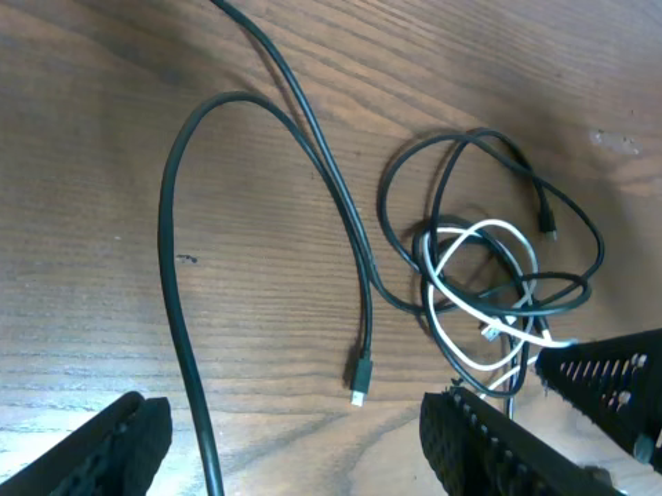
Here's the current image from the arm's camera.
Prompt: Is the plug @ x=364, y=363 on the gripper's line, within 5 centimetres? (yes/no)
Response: no

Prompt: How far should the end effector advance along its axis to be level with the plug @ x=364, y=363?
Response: 5.8 inches

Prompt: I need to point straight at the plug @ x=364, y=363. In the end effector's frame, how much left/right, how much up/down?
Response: right by 1.8 inches and down by 4.4 inches

